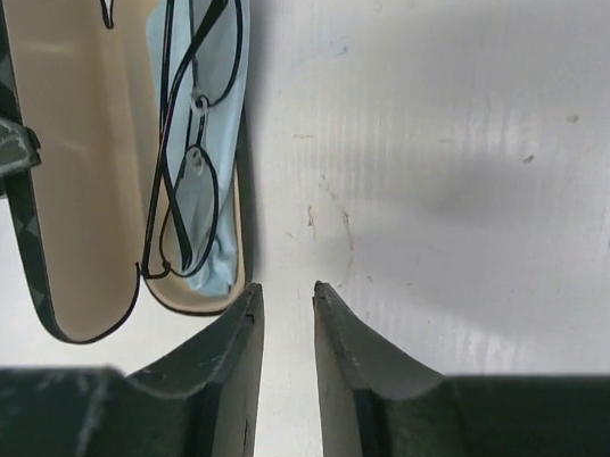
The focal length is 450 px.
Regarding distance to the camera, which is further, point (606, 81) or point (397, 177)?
point (397, 177)

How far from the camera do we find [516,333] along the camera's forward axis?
15.8cm

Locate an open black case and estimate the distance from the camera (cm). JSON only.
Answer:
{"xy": [76, 132], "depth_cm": 17.8}

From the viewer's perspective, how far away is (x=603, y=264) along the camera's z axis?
14.1 centimetres

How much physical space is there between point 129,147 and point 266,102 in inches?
2.70

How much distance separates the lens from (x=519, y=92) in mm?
145

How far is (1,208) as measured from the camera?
12.57 inches

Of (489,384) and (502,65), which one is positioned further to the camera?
(502,65)

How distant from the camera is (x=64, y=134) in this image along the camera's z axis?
0.560 feet

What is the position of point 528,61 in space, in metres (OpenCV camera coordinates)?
(0.070, -0.052, 0.142)

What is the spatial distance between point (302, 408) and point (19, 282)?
247 mm

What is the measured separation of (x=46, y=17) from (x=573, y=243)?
0.197m

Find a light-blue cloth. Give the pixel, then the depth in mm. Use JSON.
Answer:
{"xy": [227, 134], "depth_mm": 190}

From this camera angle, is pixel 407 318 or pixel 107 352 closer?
pixel 407 318

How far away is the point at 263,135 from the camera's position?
7.72 inches

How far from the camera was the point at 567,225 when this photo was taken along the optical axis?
14.4 centimetres

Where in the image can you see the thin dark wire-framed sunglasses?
(198,179)

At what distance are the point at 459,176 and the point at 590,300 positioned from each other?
0.191 feet

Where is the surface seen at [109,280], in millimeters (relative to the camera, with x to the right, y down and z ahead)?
(-88, 23, 196)

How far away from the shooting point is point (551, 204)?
0.478 ft
